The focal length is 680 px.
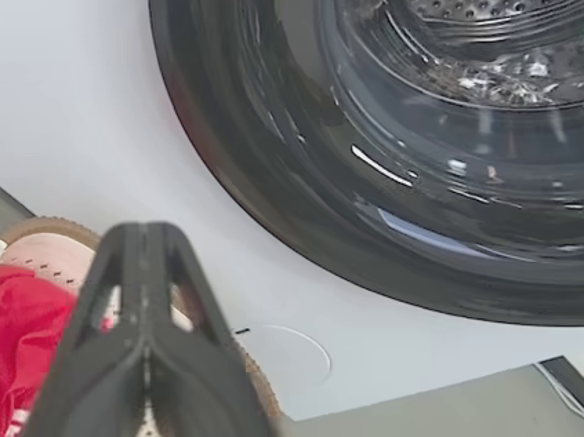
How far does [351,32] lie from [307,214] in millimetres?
151

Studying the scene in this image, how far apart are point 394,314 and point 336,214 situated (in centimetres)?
14.8

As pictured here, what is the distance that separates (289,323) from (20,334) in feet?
0.991

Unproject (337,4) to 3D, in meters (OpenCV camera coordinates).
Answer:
(0.031, -0.152, 0.492)

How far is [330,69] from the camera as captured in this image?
0.519m

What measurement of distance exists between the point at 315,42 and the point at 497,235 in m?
0.216

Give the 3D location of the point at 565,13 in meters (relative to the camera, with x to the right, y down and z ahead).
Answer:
(0.189, -0.146, 0.516)

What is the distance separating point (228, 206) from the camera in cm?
60.3

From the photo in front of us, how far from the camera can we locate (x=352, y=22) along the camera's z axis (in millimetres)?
504

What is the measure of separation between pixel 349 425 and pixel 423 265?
1.437 feet

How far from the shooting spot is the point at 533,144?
574 mm

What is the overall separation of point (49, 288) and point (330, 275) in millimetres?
261

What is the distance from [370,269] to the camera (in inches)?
23.40

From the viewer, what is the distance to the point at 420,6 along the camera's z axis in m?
0.513

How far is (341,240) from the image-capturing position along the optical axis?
1.914ft

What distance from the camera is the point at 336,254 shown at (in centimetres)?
59.0

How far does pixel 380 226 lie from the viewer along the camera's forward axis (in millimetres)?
577

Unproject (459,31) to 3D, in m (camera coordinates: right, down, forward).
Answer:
(0.120, -0.139, 0.528)
